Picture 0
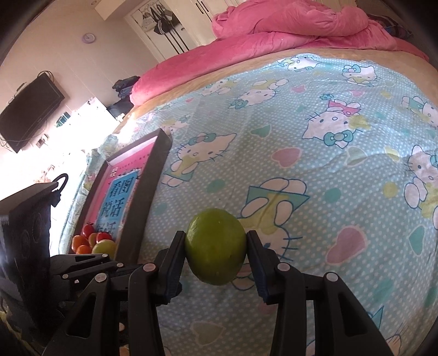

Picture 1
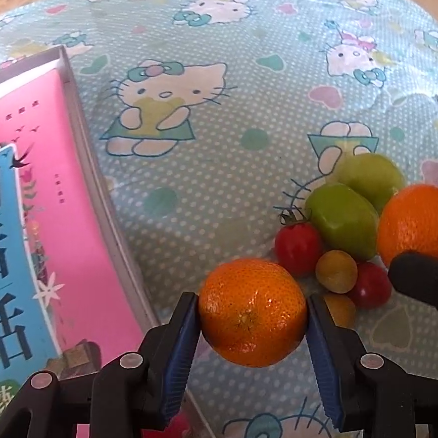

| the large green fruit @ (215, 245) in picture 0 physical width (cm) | 4.0 |
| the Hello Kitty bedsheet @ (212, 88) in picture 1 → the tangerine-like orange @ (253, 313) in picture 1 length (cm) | 19.8 |
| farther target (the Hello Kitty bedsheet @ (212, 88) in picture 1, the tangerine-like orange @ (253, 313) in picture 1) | Hello Kitty bedsheet |
